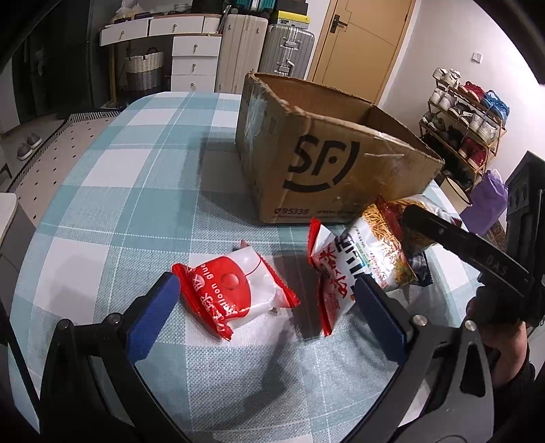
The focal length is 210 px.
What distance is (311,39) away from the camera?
1072mm

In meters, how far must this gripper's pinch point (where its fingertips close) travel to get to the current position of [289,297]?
0.03

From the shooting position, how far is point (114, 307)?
0.358 ft

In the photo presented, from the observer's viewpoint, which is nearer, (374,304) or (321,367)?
(374,304)

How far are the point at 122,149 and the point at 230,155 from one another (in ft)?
0.50

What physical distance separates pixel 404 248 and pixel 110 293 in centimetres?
23.5

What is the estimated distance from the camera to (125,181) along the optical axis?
0.623 feet

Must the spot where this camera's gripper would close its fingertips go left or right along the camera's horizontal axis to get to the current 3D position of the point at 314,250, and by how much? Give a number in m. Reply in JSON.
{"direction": "right", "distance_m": 0.035}

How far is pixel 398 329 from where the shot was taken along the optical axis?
0.196 feet

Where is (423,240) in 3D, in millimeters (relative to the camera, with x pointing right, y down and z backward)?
(135, 23, -143)

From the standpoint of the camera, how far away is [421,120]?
1198 millimetres

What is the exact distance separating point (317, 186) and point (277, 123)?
5.6 centimetres

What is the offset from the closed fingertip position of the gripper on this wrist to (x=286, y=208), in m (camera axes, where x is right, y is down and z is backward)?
(0.016, -0.039, -0.041)

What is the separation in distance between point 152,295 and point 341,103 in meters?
0.30

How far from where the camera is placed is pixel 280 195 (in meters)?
0.16

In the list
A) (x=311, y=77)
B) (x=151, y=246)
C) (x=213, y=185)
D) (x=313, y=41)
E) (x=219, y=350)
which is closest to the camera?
(x=219, y=350)

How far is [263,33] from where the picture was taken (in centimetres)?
103.8

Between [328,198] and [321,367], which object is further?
[328,198]

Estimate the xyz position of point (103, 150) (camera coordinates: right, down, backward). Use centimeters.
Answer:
(-22.9, -8.8, -21.7)

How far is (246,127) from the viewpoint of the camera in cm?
21.3

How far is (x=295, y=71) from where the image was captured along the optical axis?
1.27 meters

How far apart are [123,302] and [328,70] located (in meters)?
2.30

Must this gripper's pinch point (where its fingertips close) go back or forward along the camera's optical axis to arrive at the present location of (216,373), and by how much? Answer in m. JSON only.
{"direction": "back", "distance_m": 0.029}

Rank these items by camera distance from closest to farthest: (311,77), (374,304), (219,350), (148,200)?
1. (374,304)
2. (219,350)
3. (148,200)
4. (311,77)

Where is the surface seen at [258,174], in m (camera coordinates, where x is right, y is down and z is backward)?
(-0.008, -0.034, -0.180)

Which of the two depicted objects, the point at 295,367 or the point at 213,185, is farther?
the point at 213,185

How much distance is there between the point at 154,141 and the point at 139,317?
0.835ft
